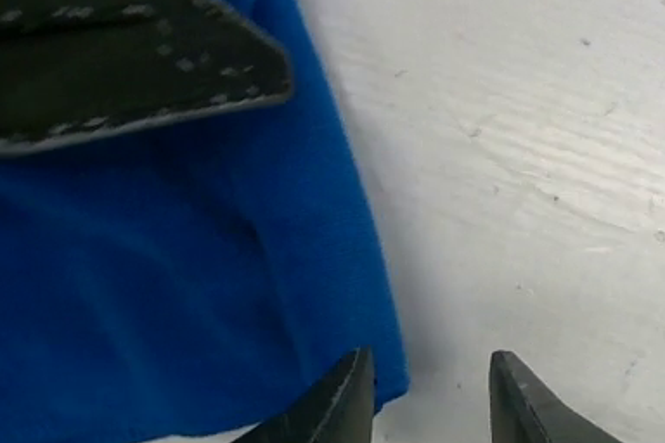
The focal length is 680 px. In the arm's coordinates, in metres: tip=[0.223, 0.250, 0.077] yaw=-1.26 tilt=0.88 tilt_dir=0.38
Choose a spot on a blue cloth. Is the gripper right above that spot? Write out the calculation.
Blue cloth: pixel (135, 288)
Where the gripper would land: (451, 343)
Gap right in the image ≈ -0.094 m
Gap up in the image ≈ 0.017 m
Image right, in the arm's axes = (cos(yaw), sin(yaw)) = (cos(-1.26), sin(-1.26)) = (0.306, -0.952)
Image up, in the arm's axes = (-sin(yaw), cos(yaw)) = (0.952, 0.306)
Move = gap right · image right + gap up · image up = -0.094 · (0.306, -0.952) + 0.017 · (0.952, 0.306) = (-0.013, 0.095) m
New position = tip + move = (0.223, 0.250) + (-0.013, 0.095) = (0.210, 0.345) m
Length of the move = √((-0.013)² + 0.095²) = 0.096 m
Lined up (within 0.02 m)? 0.096 ≥ 0.02, so no
